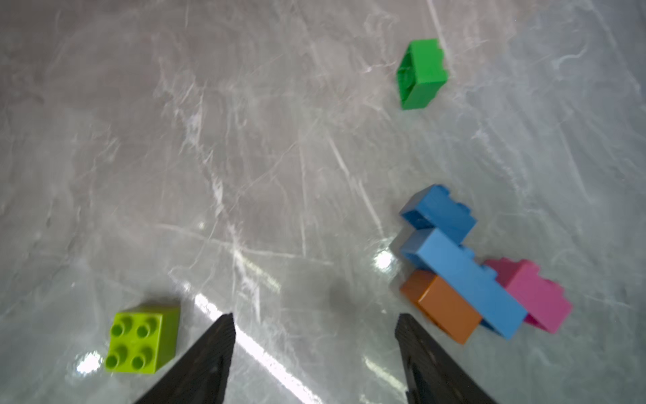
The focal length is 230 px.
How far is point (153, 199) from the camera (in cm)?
17.7
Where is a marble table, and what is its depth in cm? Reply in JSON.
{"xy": [245, 157], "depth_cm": 18.0}
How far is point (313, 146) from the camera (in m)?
0.180
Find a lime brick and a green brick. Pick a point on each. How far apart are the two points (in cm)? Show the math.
Lime brick: pixel (143, 340), depth ≈ 14.1 cm
Green brick: pixel (421, 74), depth ≈ 15.4 cm
Offset across the image ≈ 24.0 cm
Depth offset = 15.4 − 14.1 = 1.3 cm
Total distance = √(offset across the image² + depth offset²) = √(24.0² + 1.3²) = 24.0 cm
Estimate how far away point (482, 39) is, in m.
0.192
